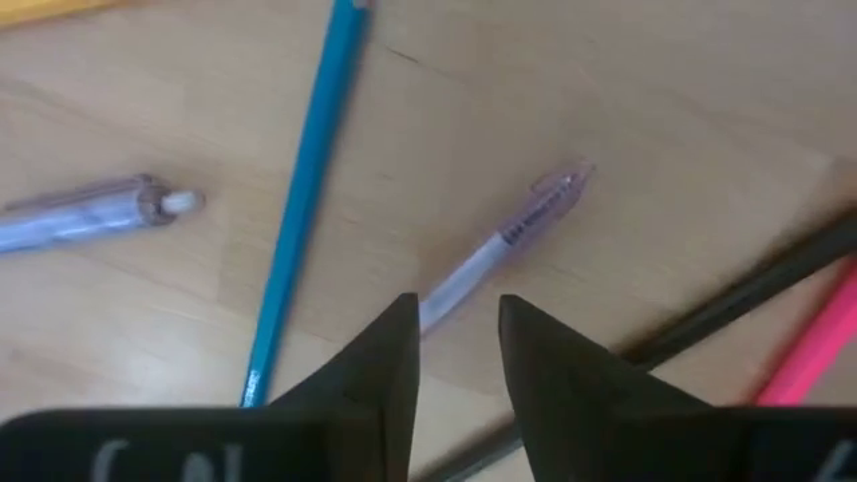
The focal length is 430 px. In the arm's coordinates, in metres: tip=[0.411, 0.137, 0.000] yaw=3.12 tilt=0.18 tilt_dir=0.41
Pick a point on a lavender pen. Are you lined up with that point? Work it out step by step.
Lavender pen: at (502, 248)
Where the gripper would land: (472, 303)
Offset right in the picture ≈ 0.007 m
Offset up in the picture ≈ 0.017 m
Picture right, in the arm's axes = (cos(yaw), sin(yaw)) = (cos(3.12), sin(3.12)) = (-1.000, 0.022)
Picture up, in the arm's axes = (-sin(yaw), cos(yaw)) = (-0.022, -1.000)
Move = offset right * picture right + offset up * picture up = 0.007 * (-1.000, 0.022) + 0.017 * (-0.022, -1.000) = (-0.007, -0.017) m
New position = tip + move = (0.411, 0.137) + (-0.007, -0.017) = (0.404, 0.120) m
Distance to move = sqrt((-0.007)^2 + (-0.017)^2) = 0.018 m
Lined up (within 0.02 m)? 0.018 < 0.02, so yes
